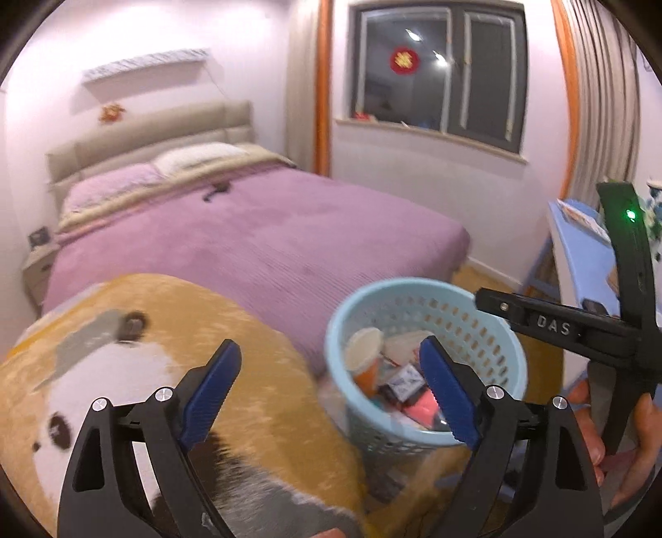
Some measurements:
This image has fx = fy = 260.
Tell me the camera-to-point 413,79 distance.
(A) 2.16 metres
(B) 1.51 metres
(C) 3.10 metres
B
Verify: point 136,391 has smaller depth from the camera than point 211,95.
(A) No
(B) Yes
B
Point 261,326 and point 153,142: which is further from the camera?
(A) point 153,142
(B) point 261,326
A
